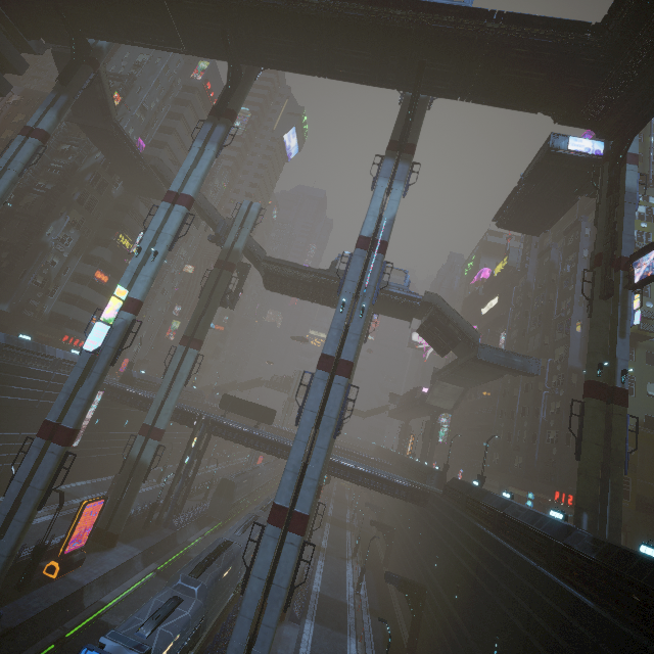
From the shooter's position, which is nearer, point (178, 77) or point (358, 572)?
point (358, 572)

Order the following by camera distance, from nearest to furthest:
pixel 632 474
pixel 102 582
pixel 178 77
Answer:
pixel 102 582 → pixel 632 474 → pixel 178 77

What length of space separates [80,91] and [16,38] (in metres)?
11.3

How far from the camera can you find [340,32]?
2350 cm

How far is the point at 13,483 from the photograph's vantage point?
19.5 metres

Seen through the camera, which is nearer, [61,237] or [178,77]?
[61,237]

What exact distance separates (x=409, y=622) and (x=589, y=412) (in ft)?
87.0

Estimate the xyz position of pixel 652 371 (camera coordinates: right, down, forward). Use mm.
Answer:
(30170, 4121, 30312)

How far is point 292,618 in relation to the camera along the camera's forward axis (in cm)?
2597

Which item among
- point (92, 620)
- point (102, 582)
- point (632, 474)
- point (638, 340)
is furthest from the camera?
point (638, 340)

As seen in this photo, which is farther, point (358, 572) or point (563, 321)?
point (358, 572)

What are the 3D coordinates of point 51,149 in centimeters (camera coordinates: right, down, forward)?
(-3577, -2303, 4247)

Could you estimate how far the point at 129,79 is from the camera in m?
45.2

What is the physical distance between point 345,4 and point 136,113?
37844mm

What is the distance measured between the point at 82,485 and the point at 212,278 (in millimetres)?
29425

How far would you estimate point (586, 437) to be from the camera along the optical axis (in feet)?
61.5

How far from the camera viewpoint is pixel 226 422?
121 feet

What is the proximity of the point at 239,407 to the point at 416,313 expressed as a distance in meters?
25.9

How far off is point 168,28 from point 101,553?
43618 millimetres

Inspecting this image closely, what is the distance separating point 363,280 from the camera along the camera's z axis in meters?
22.9

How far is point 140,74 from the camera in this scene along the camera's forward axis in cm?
4756

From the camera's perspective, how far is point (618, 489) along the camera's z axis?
58.3 feet

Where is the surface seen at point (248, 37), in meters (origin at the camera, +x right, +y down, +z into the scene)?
(-6.16, -22.81, 25.75)
